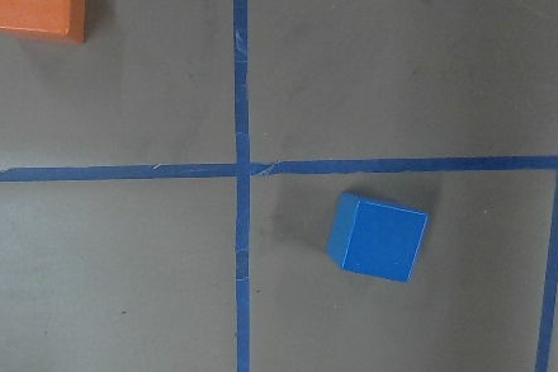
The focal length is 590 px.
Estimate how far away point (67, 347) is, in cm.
46.7
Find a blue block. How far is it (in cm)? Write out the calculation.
Location: (377, 235)
Opposite edges: (332, 227), (418, 248)
Span in pixels = sqrt((418 - 332)^2 + (248 - 227)^2) = 89 px
True span ≈ 6.2 cm
Depth = focal length * true span / span in pixels = 590 * 6.2 / 89 = 41.1 cm
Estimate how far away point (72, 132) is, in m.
0.432
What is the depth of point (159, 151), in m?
0.434
